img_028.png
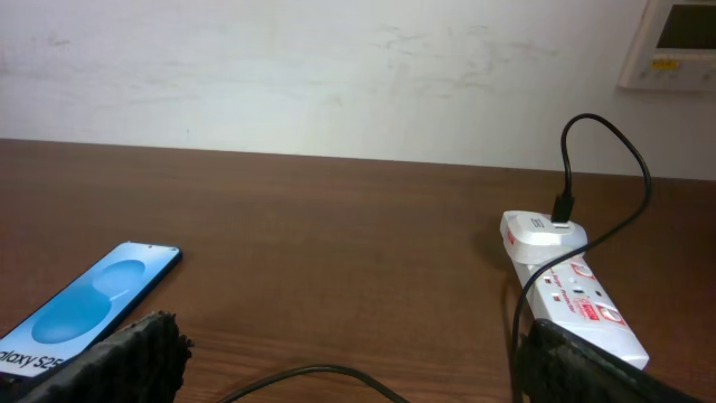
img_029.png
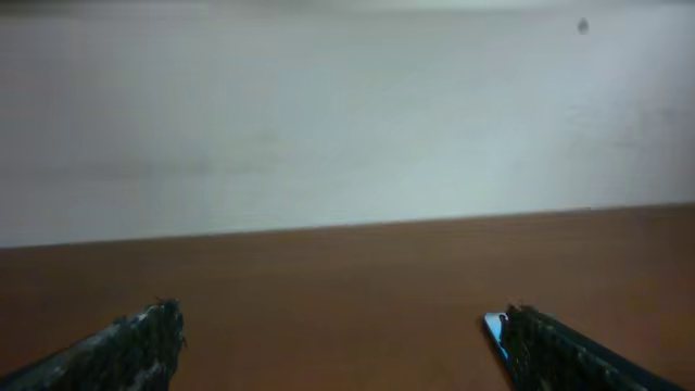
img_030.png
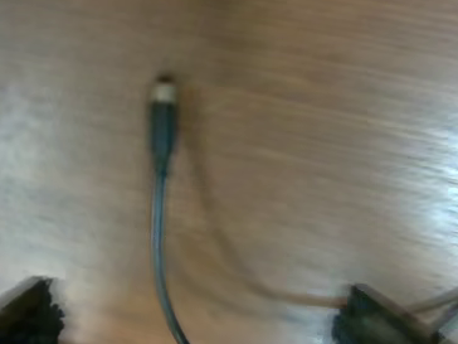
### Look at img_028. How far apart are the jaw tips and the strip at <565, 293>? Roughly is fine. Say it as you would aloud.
Two hundred ninety millimetres.

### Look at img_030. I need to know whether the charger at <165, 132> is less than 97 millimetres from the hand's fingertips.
Yes.

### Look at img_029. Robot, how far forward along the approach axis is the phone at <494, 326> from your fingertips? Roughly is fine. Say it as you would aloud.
Two hundred fifteen millimetres.

